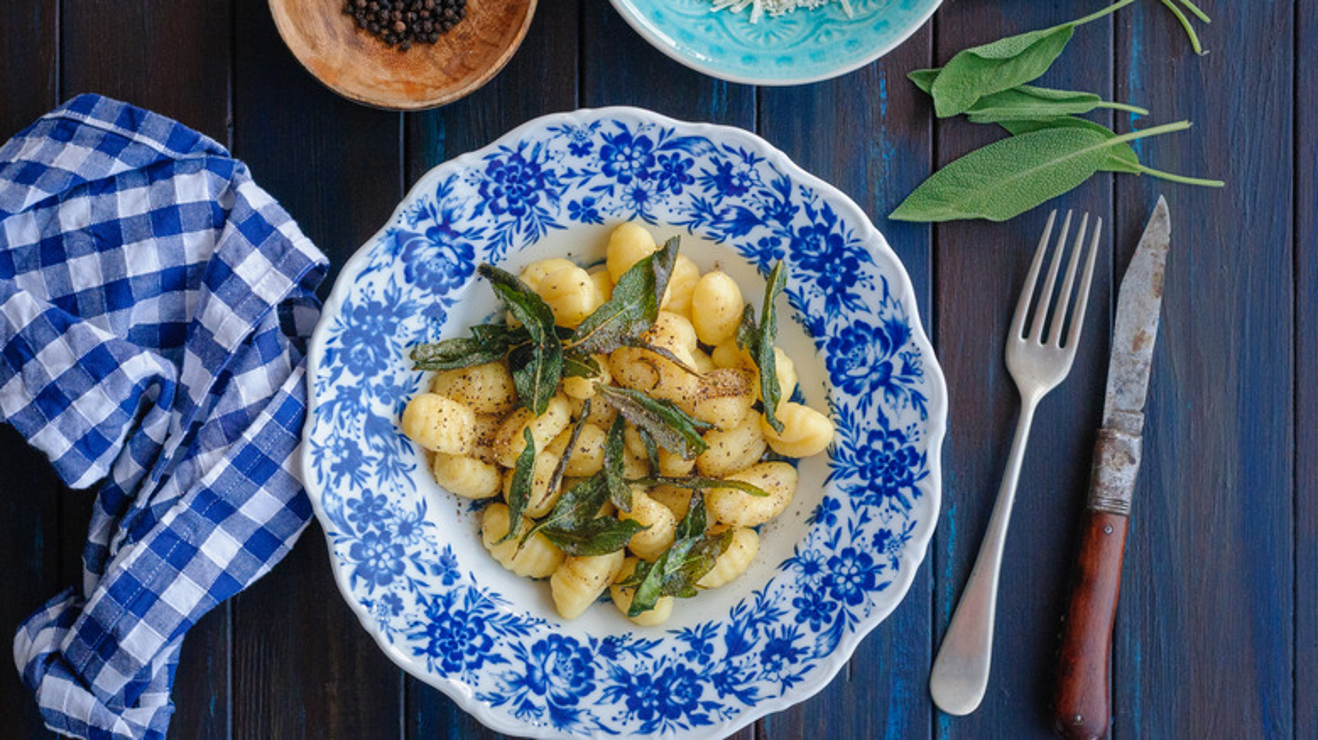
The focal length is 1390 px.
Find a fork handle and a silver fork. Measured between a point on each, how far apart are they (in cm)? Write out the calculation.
Fork handle: pixel (980, 595), depth ≈ 54.7 cm
Silver fork: pixel (1031, 384), depth ≈ 54.8 cm
Gap across the image ≈ 8.6 cm
Depth gap = 54.8 − 54.7 = 0.1 cm
Total distance = √(gap across the image² + depth gap²) = √(8.6² + 0.1²) = 8.6 cm
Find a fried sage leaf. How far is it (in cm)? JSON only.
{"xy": [764, 342], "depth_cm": 50.1}
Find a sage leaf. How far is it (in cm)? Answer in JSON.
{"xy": [1014, 176], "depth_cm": 54.5}
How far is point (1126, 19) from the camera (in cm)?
55.9
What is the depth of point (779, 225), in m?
0.521
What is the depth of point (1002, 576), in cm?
55.9
